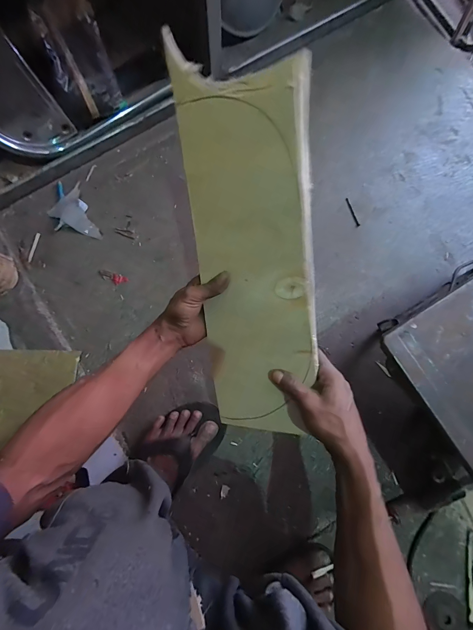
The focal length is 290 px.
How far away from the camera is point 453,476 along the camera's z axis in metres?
0.54

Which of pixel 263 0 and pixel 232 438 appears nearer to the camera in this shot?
pixel 232 438

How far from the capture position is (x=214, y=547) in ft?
1.75

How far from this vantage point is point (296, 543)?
527 mm

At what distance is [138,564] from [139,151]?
2.497ft

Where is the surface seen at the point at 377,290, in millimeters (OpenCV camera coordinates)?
(306, -52, 633)

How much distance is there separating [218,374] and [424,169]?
693 mm

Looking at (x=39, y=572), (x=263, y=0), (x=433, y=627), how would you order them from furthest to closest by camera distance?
(x=263, y=0) → (x=433, y=627) → (x=39, y=572)

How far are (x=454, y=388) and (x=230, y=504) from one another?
1.416ft

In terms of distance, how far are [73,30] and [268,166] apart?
20.98 inches

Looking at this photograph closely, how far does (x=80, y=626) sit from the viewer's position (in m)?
0.13

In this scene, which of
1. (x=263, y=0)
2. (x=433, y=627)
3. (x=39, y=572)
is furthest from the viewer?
(x=263, y=0)

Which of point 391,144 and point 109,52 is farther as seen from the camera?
point 391,144

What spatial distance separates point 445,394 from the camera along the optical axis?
0.36 metres

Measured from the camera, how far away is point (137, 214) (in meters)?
0.66

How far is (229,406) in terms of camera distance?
444 millimetres

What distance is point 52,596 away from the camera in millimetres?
143

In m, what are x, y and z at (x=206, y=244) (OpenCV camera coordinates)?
(-0.043, -0.100, 0.408)

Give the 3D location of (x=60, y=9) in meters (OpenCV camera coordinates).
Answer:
(-0.314, -0.547, 0.520)

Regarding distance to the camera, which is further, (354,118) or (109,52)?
(354,118)

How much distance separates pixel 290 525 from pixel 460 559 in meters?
0.32

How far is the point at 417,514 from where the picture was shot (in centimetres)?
53.5

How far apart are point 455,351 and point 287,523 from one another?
422 millimetres
